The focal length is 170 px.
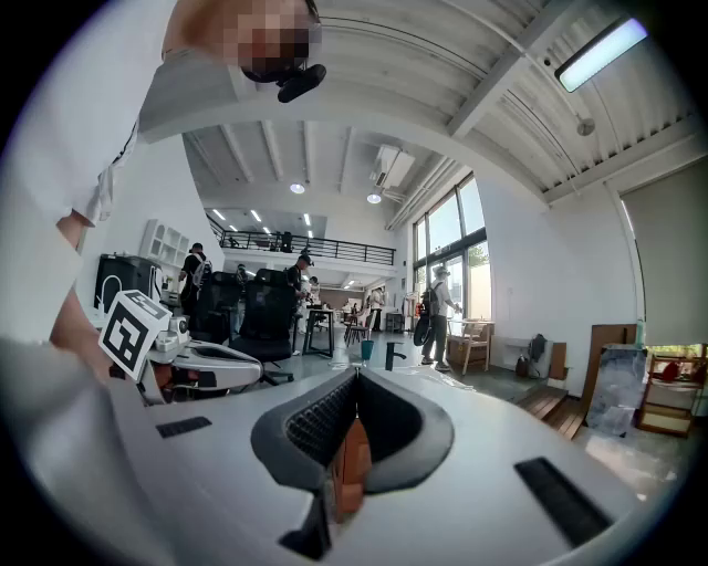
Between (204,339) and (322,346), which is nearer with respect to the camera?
(204,339)

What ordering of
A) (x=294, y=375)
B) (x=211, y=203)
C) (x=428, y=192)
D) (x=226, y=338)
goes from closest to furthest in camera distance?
(x=226, y=338), (x=294, y=375), (x=428, y=192), (x=211, y=203)

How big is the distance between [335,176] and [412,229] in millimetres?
4080

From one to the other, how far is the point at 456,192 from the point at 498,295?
3.419m

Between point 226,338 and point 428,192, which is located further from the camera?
point 428,192

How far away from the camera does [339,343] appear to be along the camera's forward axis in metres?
3.771

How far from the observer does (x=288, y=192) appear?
7052 millimetres

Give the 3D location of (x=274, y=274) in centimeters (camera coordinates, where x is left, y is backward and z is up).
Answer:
(93.3, -182.4, 10.9)

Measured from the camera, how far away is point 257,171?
611.9 cm

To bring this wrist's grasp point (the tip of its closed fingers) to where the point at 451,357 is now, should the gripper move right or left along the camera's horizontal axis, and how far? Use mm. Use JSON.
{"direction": "right", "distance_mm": 1787}

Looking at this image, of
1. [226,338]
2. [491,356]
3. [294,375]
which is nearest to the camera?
[226,338]

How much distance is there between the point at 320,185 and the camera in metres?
7.100

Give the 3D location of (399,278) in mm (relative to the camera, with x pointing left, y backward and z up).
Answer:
(-1934, -7132, 265)

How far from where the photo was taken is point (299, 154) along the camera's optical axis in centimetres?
551.4

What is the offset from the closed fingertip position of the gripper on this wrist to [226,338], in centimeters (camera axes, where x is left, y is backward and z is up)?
(117.2, -115.7, -44.7)

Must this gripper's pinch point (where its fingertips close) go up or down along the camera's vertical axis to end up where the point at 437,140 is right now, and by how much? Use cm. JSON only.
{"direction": "up", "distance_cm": 146.7}

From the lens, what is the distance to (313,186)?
7.191m

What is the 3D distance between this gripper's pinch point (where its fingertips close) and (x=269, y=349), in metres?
1.401

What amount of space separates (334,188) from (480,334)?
7970 mm

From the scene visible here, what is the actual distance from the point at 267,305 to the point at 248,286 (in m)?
0.299

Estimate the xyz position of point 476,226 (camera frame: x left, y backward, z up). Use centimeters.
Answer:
(-305.0, -356.4, 147.0)

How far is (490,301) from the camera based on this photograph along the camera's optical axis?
301.8 centimetres

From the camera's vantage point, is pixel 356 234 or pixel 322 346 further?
pixel 356 234

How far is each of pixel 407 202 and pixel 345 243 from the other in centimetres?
317.3

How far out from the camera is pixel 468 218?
12.589ft

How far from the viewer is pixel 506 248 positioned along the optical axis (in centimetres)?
247.0

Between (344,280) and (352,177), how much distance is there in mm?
4580
